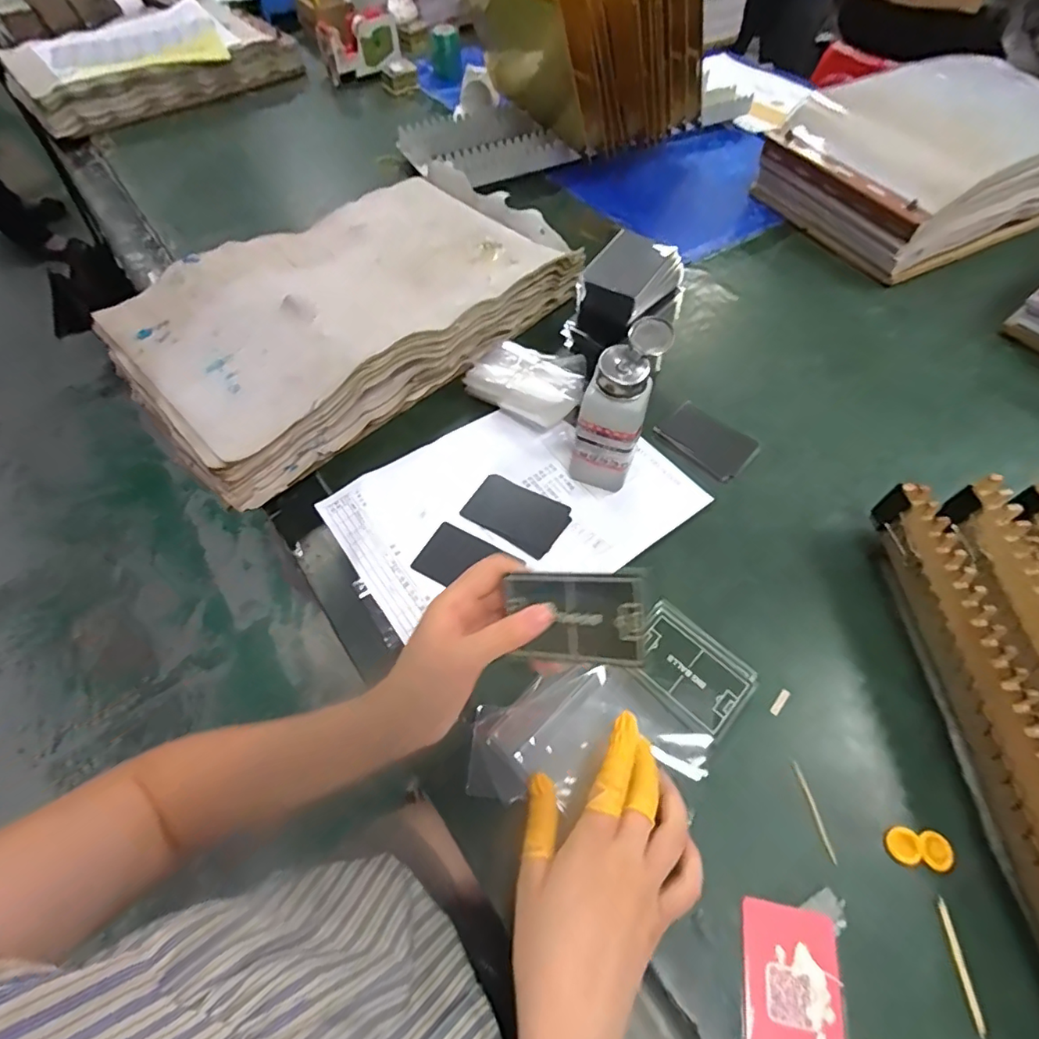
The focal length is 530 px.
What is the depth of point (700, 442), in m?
0.538
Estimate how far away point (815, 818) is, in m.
0.360
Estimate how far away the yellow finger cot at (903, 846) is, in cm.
34.5
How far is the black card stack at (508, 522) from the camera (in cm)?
48.8
